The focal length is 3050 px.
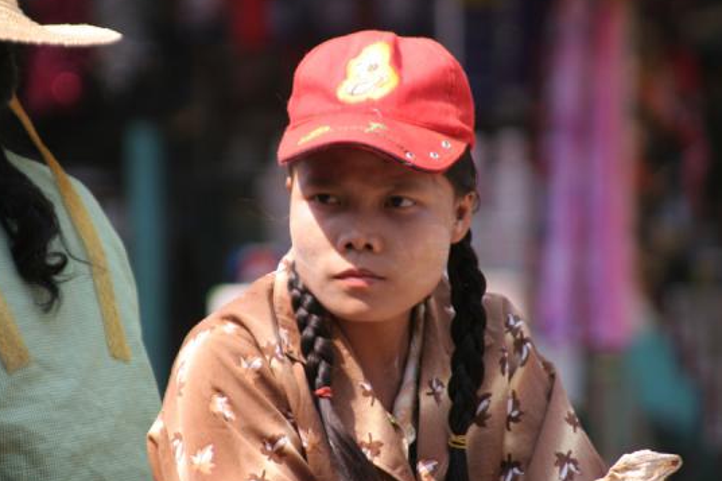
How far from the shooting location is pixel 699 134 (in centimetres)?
1483

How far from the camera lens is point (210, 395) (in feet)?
15.2

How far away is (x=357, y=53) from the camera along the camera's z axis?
15.7ft

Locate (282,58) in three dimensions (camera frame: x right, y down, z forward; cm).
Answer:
(-36, -83, 1396)

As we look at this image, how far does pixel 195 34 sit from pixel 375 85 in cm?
857

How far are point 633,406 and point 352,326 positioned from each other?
27.0 ft

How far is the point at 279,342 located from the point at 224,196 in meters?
9.20

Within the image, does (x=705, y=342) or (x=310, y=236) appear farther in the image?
(x=705, y=342)

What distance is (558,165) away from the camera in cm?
1246

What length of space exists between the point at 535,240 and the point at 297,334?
808 cm

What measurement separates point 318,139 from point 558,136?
26.1 ft

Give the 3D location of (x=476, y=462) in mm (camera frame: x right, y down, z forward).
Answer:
(190, 366, 5018)

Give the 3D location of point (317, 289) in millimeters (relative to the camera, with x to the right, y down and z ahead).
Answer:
(-68, 76, 4754)

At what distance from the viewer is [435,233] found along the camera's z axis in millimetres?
4797

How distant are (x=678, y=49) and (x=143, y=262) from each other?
10.7 feet

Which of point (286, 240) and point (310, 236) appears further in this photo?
point (286, 240)

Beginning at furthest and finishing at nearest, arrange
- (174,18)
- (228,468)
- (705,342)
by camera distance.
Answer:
1. (705,342)
2. (174,18)
3. (228,468)

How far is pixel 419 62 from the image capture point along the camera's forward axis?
478cm

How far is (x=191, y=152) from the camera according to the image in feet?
44.0

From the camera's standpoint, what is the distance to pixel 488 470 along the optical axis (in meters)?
5.04

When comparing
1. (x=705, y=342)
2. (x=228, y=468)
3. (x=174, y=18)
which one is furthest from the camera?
(x=705, y=342)

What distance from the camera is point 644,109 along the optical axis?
13772 mm
